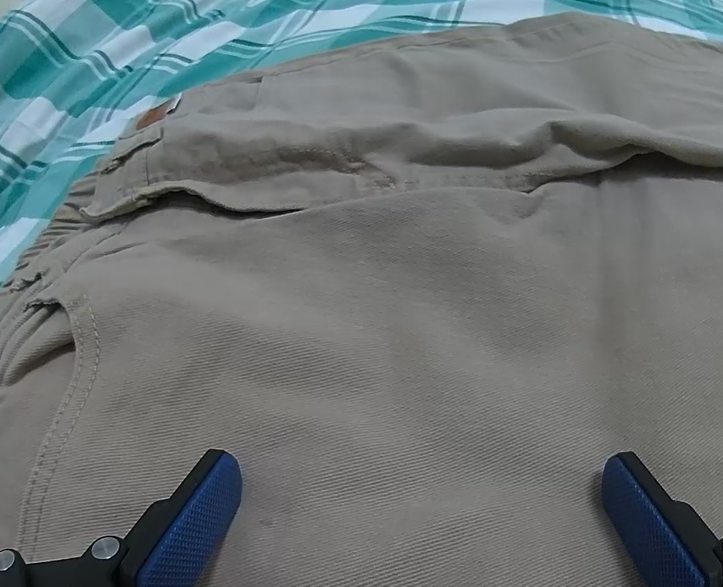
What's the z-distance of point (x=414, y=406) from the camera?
108 millimetres
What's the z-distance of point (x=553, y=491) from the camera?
86 millimetres
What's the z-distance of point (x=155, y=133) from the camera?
234 millimetres
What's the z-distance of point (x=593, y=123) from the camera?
164 millimetres
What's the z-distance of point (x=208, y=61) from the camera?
399 millimetres
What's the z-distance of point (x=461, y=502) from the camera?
90 millimetres
